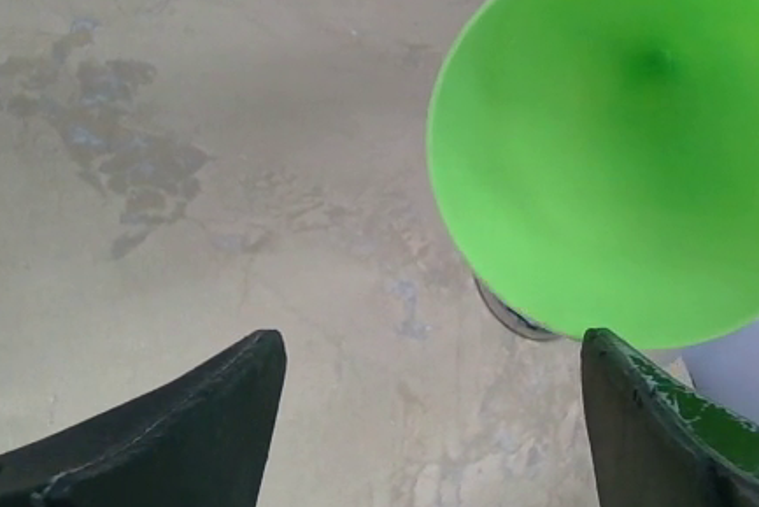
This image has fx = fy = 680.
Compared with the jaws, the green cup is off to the right.
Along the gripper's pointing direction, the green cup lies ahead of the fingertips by 2.1 inches.
